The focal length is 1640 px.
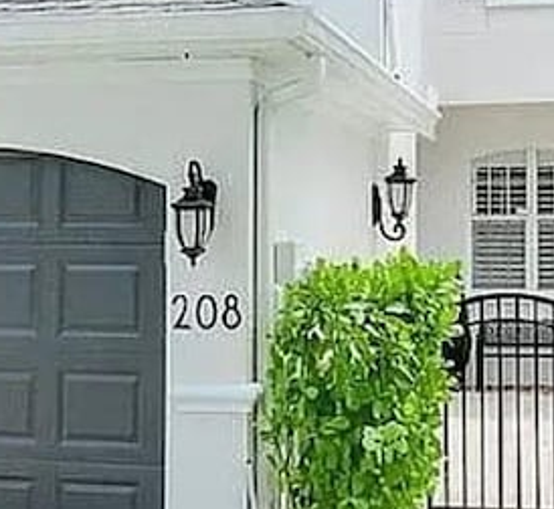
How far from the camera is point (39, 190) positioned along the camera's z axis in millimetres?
8423

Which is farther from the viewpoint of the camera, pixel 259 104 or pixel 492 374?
pixel 492 374

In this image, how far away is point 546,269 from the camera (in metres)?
17.1

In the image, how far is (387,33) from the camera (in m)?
13.0

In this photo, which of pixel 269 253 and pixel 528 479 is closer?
pixel 269 253

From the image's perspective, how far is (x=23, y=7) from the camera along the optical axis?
7938mm

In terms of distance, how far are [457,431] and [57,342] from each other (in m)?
6.17

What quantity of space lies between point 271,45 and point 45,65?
4.15 feet

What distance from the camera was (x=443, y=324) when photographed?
8.62m

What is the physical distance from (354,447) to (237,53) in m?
1.93

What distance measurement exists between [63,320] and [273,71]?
66.4 inches

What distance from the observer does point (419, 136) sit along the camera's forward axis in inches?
624

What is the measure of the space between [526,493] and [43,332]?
13.9 ft

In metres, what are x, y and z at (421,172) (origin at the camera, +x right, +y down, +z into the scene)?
(1.49, -0.85, 17.11)

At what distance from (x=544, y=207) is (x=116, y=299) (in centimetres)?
952

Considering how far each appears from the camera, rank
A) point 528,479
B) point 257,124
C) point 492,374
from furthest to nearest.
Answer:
1. point 492,374
2. point 528,479
3. point 257,124

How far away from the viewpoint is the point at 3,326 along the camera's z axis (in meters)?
8.47

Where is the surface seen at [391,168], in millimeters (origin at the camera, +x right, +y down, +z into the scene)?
(965, -730, 14008)

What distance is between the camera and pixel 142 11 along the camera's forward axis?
7700 millimetres

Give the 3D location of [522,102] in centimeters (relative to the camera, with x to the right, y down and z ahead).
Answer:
(239, -149, 1618)

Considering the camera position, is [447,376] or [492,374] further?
[492,374]

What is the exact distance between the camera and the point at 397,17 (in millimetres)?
13575

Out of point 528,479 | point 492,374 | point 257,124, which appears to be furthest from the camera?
point 492,374
